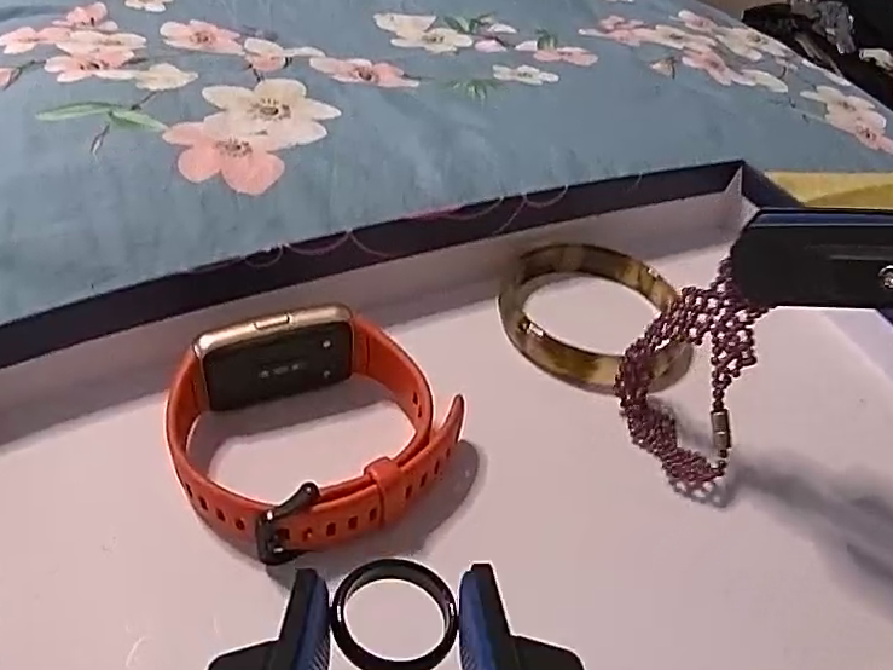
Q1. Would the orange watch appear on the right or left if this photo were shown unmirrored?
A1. Left

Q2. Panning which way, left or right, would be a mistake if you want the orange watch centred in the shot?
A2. Right

